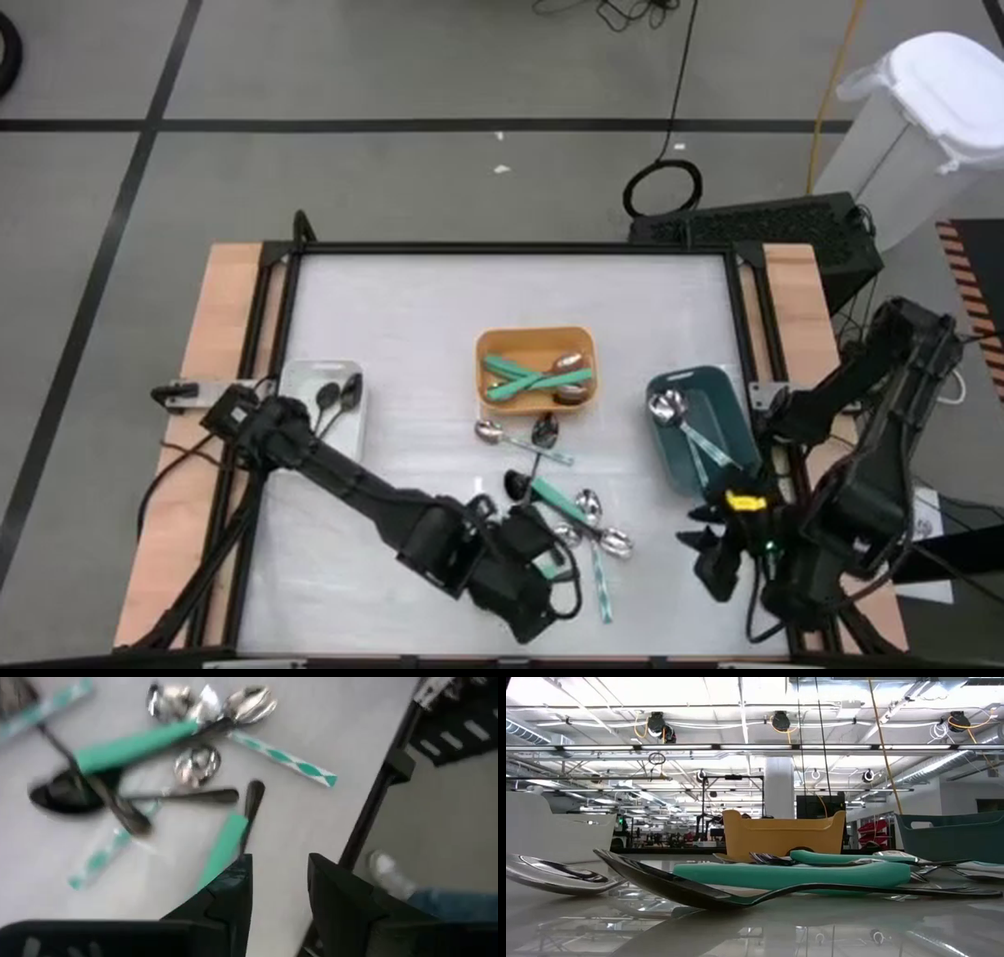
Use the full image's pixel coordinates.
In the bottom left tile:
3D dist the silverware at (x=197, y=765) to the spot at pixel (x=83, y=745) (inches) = 4.1
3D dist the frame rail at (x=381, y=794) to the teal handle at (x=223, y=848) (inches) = 7.7
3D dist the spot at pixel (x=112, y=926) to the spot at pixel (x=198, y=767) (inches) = 9.1
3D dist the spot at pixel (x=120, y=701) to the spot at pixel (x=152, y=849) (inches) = 5.6
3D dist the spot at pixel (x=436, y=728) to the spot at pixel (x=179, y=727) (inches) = 18.7
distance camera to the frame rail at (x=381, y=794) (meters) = 0.306
